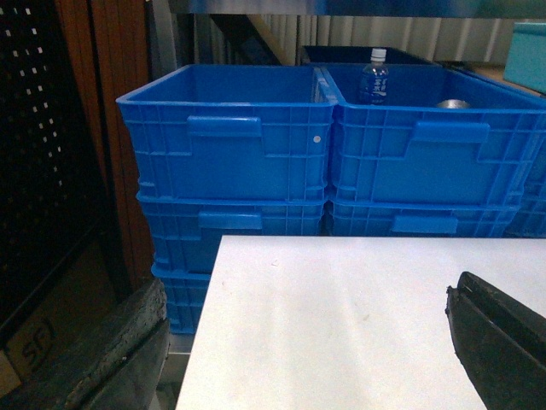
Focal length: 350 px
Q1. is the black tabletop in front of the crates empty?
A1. it's white, not black, and the visible part looks empty

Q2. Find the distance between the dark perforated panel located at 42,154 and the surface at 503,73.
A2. 101.3 centimeters

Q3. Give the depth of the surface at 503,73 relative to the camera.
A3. 69.4 centimeters

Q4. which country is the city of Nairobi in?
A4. Kenya

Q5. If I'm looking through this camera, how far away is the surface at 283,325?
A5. 40.9 centimeters

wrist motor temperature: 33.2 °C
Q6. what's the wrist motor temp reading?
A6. 33.2 °C

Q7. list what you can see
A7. blue crates, a bottle, white tabletop, dark perforated panel, gripper fingers

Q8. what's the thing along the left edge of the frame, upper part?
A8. a dark panel with small holes

